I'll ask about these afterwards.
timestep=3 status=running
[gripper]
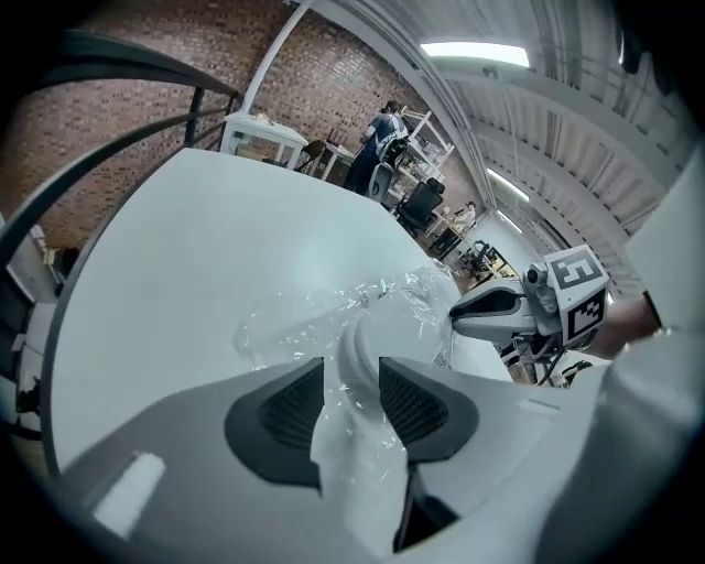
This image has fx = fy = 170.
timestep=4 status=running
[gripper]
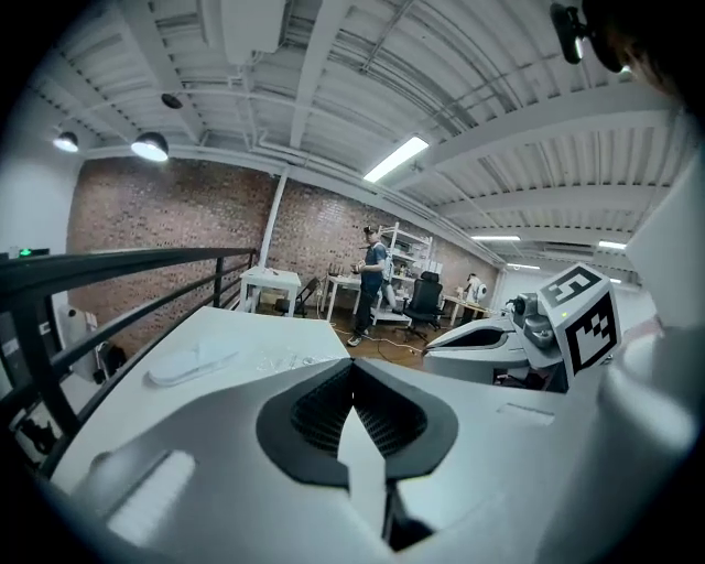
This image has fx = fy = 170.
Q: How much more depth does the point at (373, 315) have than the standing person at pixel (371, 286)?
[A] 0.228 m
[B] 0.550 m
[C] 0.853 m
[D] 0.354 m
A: C
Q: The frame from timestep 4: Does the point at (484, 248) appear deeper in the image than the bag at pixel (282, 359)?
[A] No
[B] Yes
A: B
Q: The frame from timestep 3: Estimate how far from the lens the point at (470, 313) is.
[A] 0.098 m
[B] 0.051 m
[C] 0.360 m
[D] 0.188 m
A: D
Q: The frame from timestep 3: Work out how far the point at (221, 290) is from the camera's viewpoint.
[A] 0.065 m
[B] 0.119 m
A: B
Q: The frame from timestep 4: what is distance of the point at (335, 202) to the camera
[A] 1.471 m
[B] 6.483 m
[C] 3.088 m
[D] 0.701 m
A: C
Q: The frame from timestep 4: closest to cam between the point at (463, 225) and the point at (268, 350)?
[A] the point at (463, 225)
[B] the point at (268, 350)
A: B
